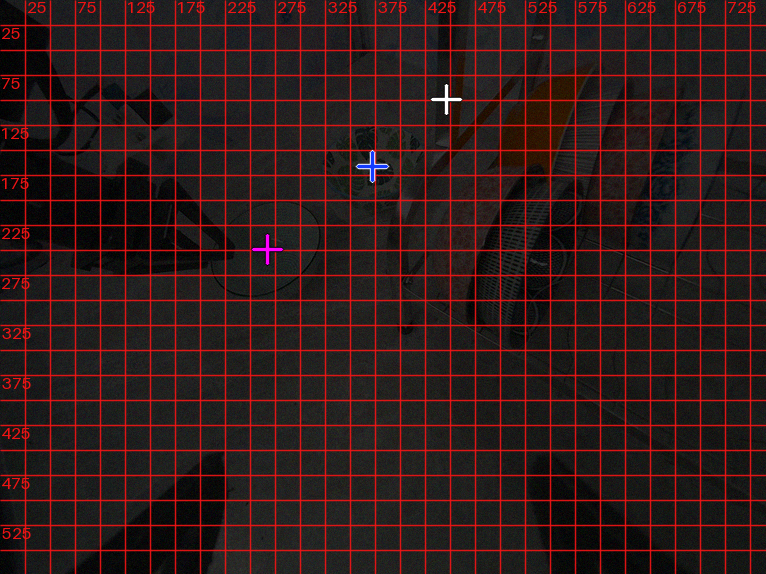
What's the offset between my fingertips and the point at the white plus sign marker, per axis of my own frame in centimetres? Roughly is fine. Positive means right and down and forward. 4, -10, 16
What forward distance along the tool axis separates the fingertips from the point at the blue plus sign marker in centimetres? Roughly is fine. 39
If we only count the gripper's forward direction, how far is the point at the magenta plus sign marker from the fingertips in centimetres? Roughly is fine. 30
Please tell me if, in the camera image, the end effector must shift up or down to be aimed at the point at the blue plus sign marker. up
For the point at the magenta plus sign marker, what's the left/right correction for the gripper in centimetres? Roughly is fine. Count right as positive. -13
